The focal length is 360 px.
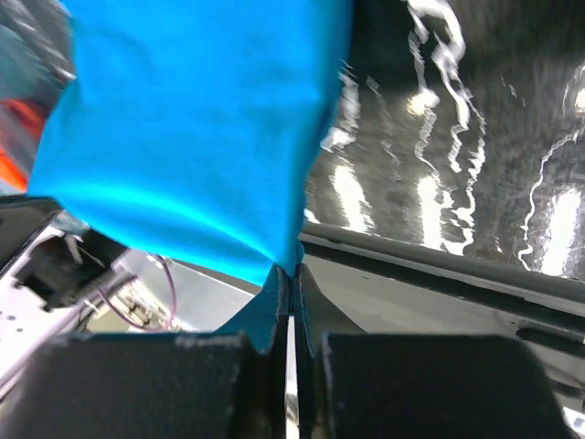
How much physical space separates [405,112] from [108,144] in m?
0.175

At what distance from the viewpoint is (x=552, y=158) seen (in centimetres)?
14.9

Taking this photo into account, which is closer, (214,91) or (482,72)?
(482,72)

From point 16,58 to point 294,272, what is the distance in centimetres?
42.4

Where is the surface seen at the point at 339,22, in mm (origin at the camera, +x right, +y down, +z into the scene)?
(18, -85, 150)

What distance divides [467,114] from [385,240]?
11.1 centimetres

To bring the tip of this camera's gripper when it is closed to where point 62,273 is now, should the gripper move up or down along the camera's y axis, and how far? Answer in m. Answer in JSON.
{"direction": "down", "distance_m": 0.045}

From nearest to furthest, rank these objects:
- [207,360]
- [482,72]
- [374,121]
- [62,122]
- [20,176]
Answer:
[207,360] < [482,72] < [374,121] < [62,122] < [20,176]

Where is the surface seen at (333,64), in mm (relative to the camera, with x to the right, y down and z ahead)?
(16, -69, 156)

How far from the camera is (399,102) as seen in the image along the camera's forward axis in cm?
17.0

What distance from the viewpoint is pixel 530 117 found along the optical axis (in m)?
0.143

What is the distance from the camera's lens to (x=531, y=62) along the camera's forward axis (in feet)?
0.426

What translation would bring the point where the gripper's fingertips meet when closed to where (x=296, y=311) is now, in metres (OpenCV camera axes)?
(0.002, 0.004, -0.054)

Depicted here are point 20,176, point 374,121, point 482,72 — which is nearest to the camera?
point 482,72

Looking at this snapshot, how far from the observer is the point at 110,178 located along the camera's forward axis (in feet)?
0.691

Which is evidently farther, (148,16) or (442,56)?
(148,16)

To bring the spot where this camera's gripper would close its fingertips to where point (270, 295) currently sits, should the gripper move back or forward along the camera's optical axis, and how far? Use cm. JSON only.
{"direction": "back", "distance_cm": 4.5}

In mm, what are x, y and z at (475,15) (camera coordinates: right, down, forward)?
(66, -76, 129)

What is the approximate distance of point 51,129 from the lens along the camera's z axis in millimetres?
253

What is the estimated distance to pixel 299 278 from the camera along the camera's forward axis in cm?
12.1

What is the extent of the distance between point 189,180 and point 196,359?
0.536ft

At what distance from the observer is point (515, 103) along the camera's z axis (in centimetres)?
14.2

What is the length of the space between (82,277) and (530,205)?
0.496m

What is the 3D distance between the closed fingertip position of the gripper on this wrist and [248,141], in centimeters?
6.8

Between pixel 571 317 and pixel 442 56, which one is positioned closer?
pixel 442 56

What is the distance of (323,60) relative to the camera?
15.4 centimetres

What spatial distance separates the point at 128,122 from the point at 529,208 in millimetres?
225
